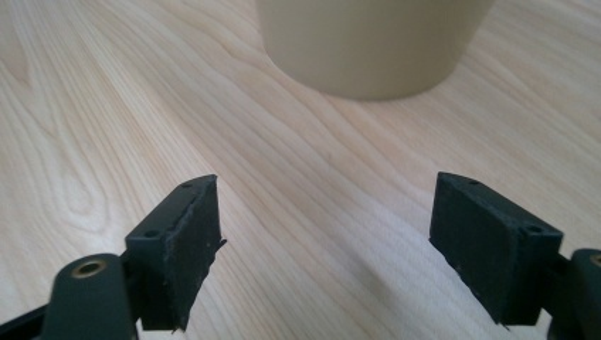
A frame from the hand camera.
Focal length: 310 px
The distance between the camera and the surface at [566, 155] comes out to 157 millimetres.
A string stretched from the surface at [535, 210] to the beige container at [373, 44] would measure 107 millimetres.
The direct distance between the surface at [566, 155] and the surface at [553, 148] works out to 6 millimetres.
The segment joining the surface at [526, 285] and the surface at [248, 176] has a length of 114 millimetres.
